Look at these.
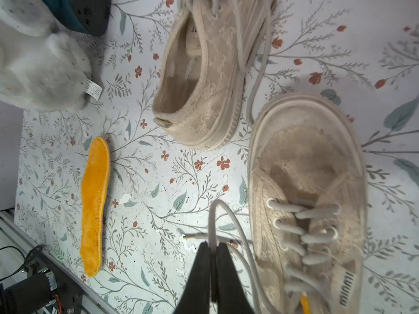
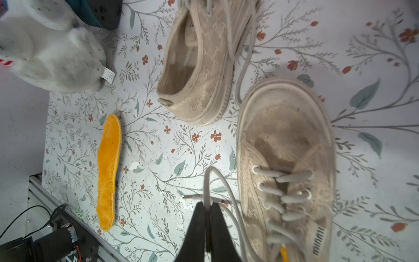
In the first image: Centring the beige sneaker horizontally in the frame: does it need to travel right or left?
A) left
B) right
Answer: A
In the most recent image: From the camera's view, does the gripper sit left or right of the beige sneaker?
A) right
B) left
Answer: B
